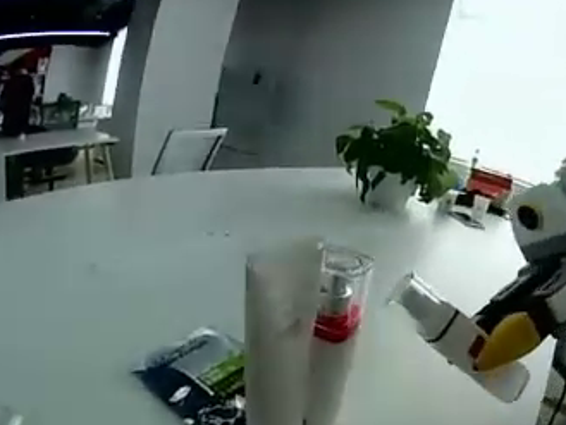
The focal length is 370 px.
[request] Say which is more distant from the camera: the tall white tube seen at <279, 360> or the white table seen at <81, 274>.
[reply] white table
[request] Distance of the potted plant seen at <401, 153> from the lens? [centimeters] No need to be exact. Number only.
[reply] 102
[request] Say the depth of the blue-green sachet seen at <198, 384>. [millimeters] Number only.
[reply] 312
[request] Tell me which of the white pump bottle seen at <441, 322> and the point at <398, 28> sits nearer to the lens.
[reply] white pump bottle seen at <441, 322>
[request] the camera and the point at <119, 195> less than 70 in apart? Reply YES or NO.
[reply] YES
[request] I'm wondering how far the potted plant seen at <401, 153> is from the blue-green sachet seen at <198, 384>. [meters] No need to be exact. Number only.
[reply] 0.89
